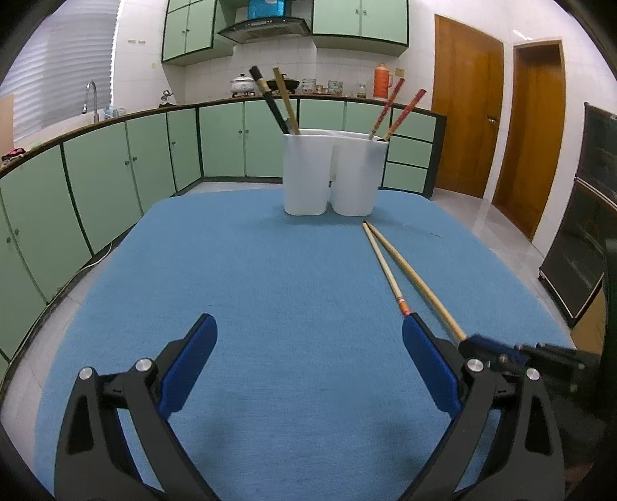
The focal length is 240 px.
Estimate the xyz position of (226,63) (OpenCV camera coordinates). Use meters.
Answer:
(-0.900, -2.052, 1.826)

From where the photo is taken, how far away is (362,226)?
1.113 feet

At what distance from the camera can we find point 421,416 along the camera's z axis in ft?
0.395

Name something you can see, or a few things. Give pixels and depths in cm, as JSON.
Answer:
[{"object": "black chopstick", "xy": [270, 100], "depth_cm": 25.5}, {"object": "white holder", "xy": [334, 174], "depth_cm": 33.1}]

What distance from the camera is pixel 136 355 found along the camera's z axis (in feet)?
0.475

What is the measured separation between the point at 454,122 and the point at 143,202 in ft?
9.536

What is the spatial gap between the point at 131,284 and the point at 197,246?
0.331 ft

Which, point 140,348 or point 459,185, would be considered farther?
point 459,185

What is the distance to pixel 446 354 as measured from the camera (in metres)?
0.074

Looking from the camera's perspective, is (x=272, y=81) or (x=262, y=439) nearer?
(x=262, y=439)

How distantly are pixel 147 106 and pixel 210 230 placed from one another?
2326 millimetres

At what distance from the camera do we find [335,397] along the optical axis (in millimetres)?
138

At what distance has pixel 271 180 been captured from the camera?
2.027 m

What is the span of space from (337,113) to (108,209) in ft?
5.740

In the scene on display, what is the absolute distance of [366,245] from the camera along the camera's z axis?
11.71 inches

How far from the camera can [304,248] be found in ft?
0.938

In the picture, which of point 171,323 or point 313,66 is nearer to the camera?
point 171,323

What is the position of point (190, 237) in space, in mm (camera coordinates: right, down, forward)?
(-165, -22, 298)
